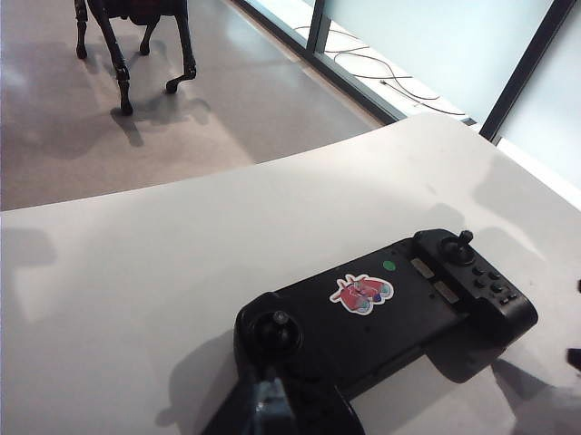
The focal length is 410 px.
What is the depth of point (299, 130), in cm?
176.9
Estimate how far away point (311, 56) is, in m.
2.222
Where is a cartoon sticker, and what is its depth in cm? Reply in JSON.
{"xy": [361, 292], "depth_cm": 30.5}
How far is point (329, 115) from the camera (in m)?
1.905
